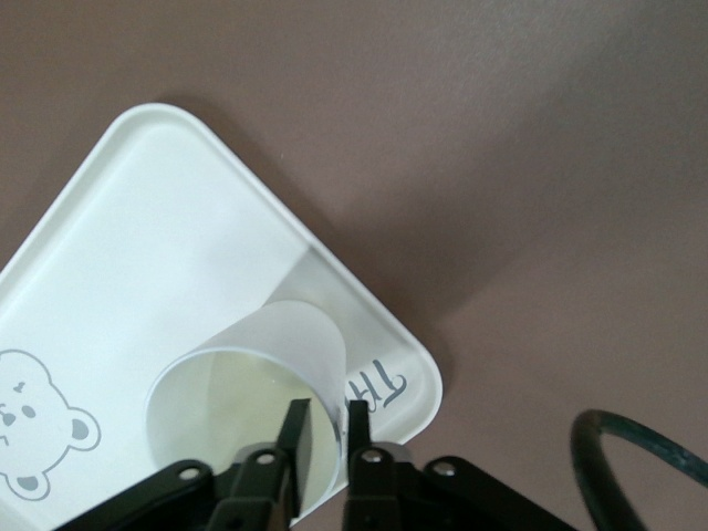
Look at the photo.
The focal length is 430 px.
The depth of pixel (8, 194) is 238 mm.
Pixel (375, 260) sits 222 mm from the camera.
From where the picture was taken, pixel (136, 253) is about 234 mm away.
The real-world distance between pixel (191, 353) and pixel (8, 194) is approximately 178 mm.
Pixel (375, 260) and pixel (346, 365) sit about 61 mm from each other.
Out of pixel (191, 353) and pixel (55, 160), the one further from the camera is pixel (55, 160).
